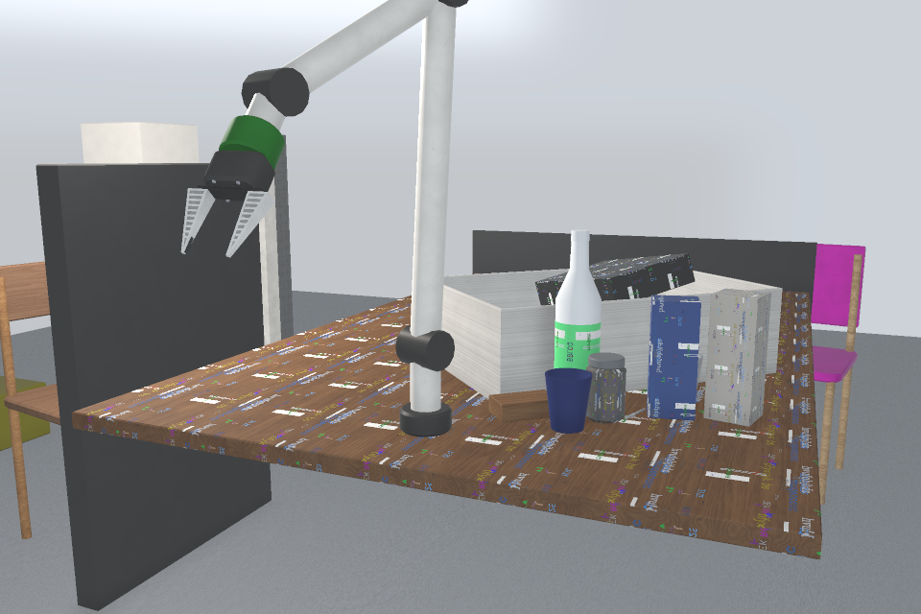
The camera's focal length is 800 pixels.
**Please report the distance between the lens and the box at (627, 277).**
1.47 metres.

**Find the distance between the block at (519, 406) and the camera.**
1.28 metres.

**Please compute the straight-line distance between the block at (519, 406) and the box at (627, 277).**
0.36 metres.

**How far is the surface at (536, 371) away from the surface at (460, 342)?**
0.20 metres.

